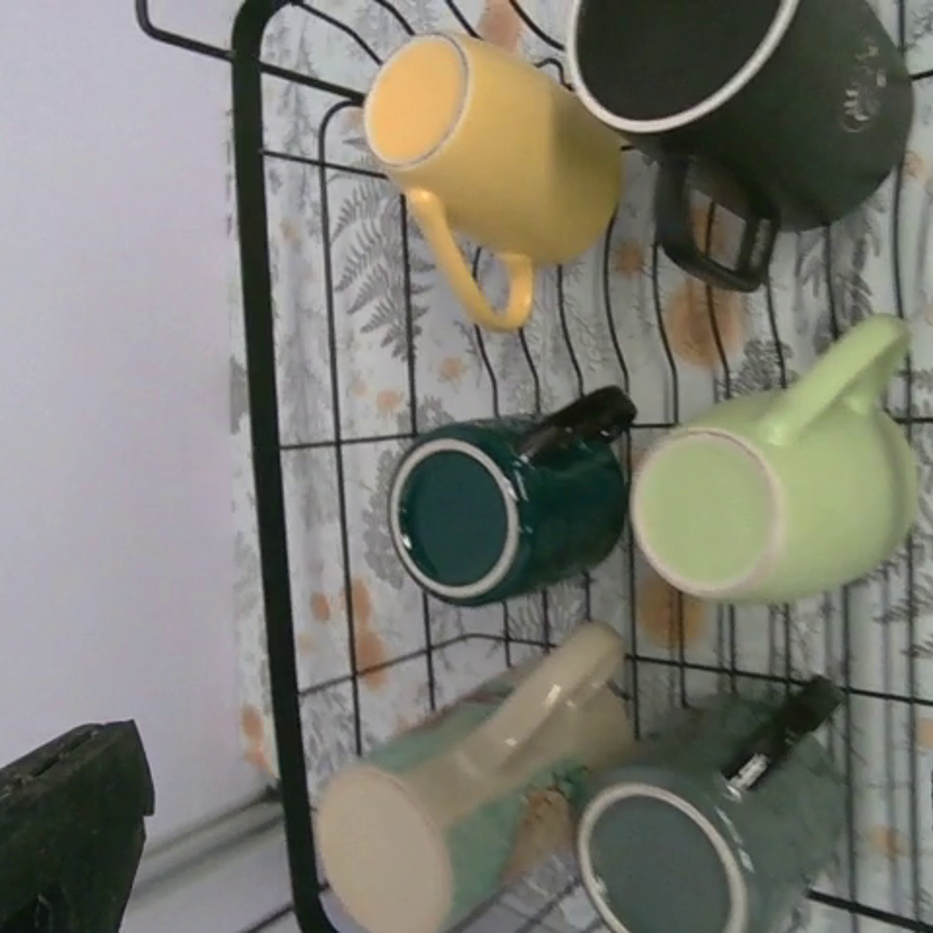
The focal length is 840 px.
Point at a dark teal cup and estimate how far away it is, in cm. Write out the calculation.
Location: (500, 508)
Opposite edges: (501, 419), (540, 588)
Apparent size = √((540 − 501)² + (588 − 419)²) = 173 px
True size ≈ 7.7 cm
Depth = focal length × true size / apparent size = 840 × 7.7 / 173 = 37.4 cm
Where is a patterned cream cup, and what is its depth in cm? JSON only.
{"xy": [473, 807], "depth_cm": 33.0}
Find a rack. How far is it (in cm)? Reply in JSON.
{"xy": [257, 389], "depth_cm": 37.6}
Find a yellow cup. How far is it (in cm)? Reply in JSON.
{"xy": [500, 146], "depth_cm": 33.2}
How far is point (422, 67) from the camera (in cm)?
33.0
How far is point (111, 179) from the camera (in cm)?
55.6
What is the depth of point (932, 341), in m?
0.349
